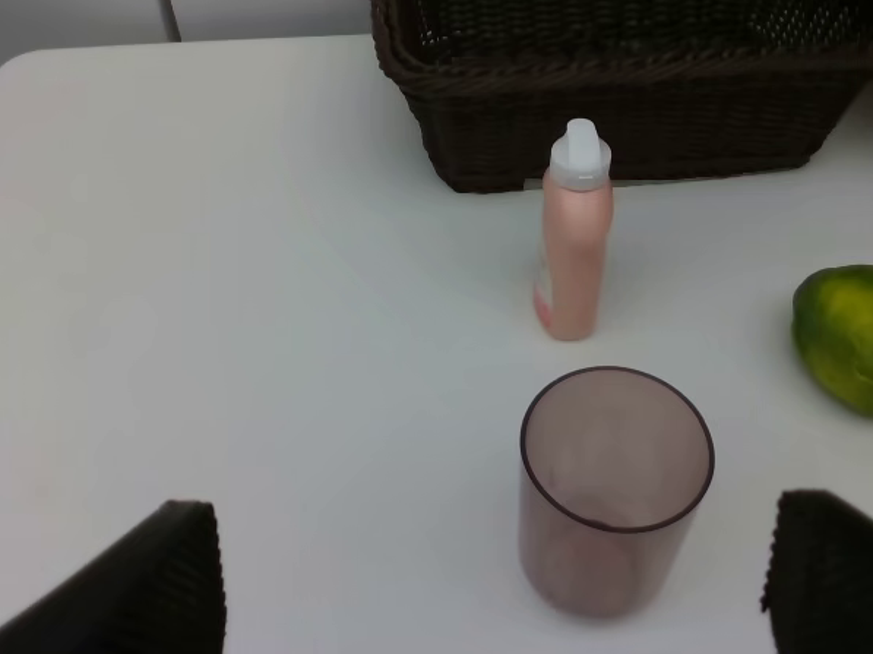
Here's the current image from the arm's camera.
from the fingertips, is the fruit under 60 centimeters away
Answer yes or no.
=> Yes.
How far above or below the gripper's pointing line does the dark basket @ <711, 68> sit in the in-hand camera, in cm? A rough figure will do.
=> 1 up
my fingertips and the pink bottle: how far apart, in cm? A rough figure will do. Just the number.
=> 30
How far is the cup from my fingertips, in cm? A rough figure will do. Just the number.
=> 25
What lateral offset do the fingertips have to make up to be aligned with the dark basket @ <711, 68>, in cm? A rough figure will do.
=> 12 to the right
